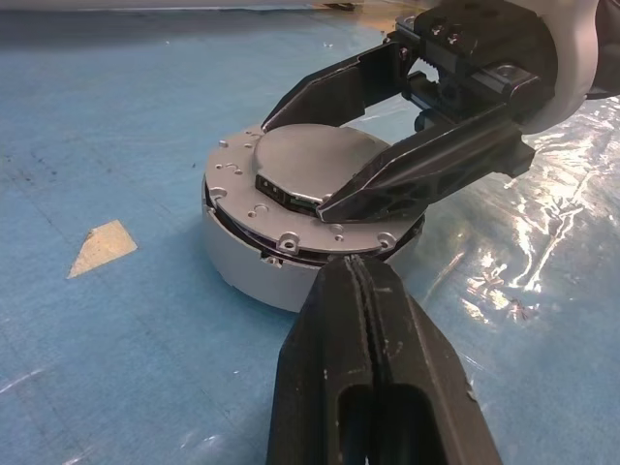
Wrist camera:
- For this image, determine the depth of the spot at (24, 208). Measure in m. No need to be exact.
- Around 0.18 meters.
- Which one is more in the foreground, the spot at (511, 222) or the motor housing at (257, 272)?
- The motor housing at (257, 272).
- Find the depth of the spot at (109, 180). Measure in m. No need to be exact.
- Around 0.21 meters.
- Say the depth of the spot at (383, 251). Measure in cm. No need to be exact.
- Around 13 centimeters.
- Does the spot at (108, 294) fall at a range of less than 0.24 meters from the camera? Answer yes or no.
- Yes.
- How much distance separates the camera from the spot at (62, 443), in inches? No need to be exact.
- Around 4 inches.
